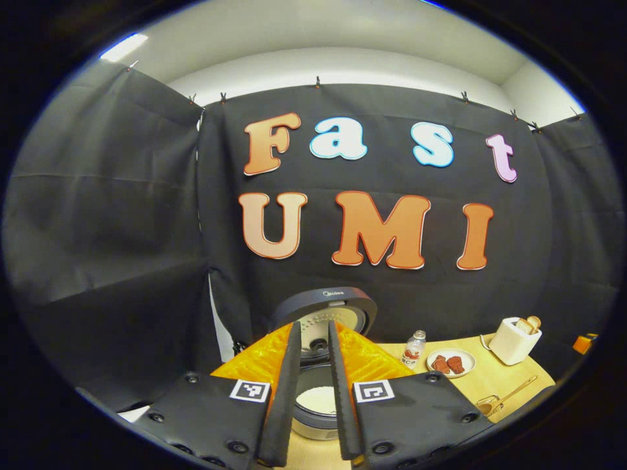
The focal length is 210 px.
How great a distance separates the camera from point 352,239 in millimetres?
783

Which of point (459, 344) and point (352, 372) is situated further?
point (459, 344)

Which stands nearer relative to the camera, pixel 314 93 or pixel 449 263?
pixel 449 263

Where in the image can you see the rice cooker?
[317, 398]

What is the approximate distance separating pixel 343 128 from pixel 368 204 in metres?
0.386

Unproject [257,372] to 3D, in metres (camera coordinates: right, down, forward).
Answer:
(-0.025, 0.070, 0.072)

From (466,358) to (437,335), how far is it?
227 millimetres

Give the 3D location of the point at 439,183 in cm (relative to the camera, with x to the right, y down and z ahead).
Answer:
(50.5, -23.4, 70.2)

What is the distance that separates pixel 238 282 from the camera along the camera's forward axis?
3.299 feet

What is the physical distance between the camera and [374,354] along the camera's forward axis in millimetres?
87

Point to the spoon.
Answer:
(510, 393)

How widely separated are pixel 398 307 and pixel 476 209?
1.889ft

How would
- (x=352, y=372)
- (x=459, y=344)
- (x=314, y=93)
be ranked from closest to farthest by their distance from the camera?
(x=352, y=372) < (x=459, y=344) < (x=314, y=93)

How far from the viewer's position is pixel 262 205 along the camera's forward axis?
86.2cm

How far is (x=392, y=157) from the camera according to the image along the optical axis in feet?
2.421

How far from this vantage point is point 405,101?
2.303 ft

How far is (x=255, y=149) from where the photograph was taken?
2.786 feet

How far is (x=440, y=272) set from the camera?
2.360 ft

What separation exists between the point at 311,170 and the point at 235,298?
32.16 inches
